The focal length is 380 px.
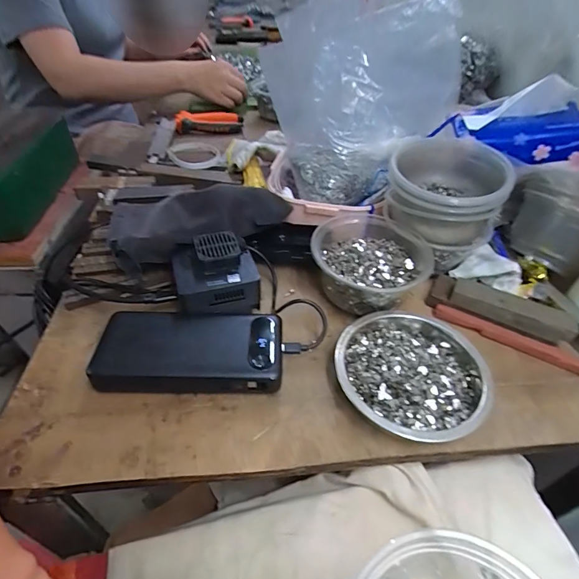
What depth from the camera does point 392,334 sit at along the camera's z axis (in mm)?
360

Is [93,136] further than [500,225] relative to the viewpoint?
Yes

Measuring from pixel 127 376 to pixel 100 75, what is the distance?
2.644 feet

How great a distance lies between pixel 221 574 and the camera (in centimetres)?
25.2

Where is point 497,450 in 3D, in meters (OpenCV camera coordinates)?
(0.162, 0.125, 0.296)

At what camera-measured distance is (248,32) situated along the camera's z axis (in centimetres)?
137.1

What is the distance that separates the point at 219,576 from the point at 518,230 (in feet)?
1.45

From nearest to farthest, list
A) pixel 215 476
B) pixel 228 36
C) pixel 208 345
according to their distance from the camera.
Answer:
pixel 215 476 < pixel 208 345 < pixel 228 36

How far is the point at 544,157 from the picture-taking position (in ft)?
1.38

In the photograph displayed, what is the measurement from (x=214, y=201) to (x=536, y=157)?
0.36 metres

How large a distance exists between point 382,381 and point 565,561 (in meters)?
0.18

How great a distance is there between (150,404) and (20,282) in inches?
13.40

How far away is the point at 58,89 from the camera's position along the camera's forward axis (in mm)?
837

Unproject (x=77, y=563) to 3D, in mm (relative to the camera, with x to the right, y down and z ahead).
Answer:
(-144, 187, 258)

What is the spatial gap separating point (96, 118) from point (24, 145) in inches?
17.30

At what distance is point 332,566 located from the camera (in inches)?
9.94

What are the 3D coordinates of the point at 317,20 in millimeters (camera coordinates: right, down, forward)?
(44, -431, 609)

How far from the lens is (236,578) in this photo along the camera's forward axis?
0.25 meters

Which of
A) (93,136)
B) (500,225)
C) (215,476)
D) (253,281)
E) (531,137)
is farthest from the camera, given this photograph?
(93,136)

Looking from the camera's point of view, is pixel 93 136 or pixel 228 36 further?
pixel 228 36

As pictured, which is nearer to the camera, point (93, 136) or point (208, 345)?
point (208, 345)

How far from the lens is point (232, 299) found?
36.5cm

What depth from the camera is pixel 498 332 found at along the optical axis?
14.69 inches
